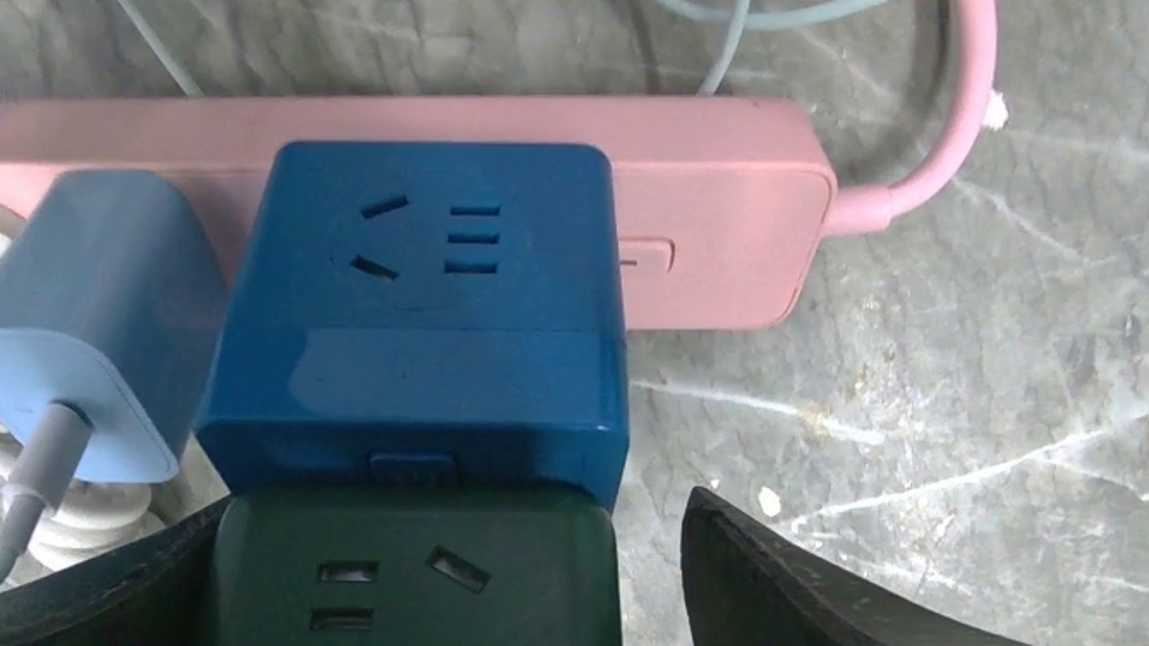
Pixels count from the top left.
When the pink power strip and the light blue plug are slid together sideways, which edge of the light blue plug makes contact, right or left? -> Right.
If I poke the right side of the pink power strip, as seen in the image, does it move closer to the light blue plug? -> Yes.
